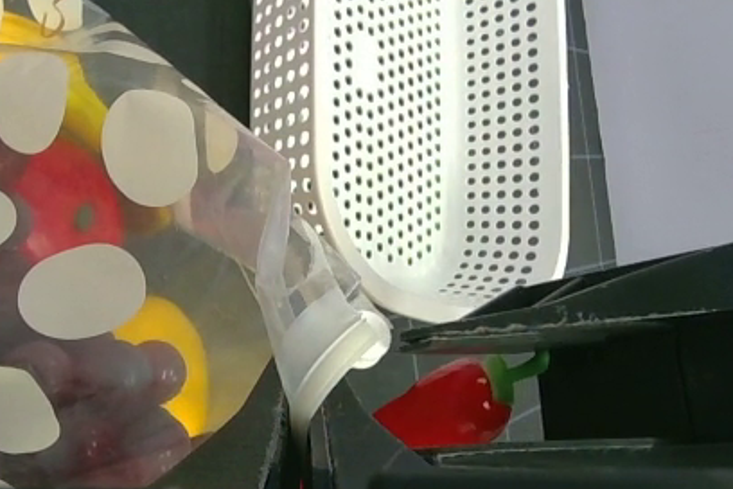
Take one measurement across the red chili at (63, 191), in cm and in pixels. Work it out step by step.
True size ≈ 3.5 cm
Opposite edges: (53, 144), (75, 246)
Apparent size = √((75 - 53)² + (246 - 144)²) = 104 px
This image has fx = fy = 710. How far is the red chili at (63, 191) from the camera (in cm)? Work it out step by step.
Depth = focal length · true size / apparent size = 710 · 3.5 / 104 = 23.9 cm
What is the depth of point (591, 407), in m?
0.238
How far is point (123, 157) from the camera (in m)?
0.226
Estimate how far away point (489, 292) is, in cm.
46.7
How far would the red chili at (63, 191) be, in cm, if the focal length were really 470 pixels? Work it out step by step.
Depth = focal length · true size / apparent size = 470 · 3.5 / 104 = 15.8 cm
